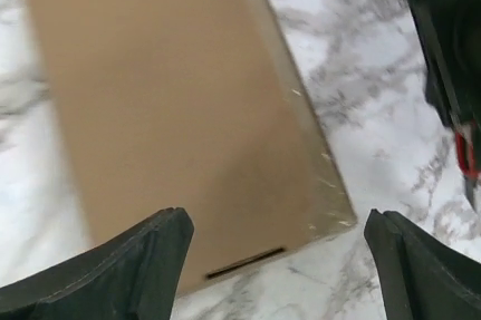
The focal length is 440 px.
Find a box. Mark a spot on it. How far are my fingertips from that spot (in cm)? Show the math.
Where the fingertips would meet: at (278, 220), depth: about 14.9 cm
Box: at (184, 109), depth: about 31.8 cm
Ahead = object depth - fingertip depth = 31.8 - 14.9 = 16.9 cm
Right of the fingertips: about -7.6 cm
Down from the fingertips: about -5.9 cm
Straight-line distance = sqrt(ahead^2 + right^2 + down^2) = sqrt(16.9^2 + (-7.6)^2 + (-5.9)^2) = 19.4 cm
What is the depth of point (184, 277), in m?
0.28
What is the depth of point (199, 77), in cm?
33.0
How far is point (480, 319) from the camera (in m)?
0.07
